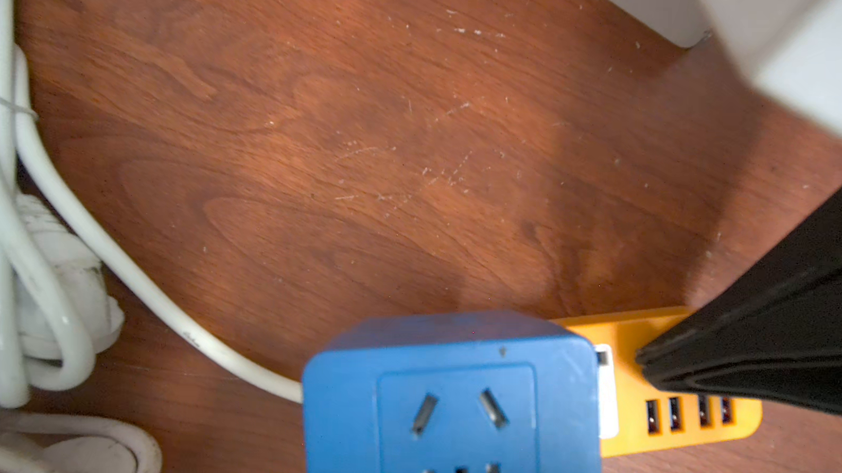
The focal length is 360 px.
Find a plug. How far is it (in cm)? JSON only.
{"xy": [452, 411], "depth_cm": 7.1}
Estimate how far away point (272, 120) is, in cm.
15.9
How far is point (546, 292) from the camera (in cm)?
16.9
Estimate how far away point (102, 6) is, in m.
0.153
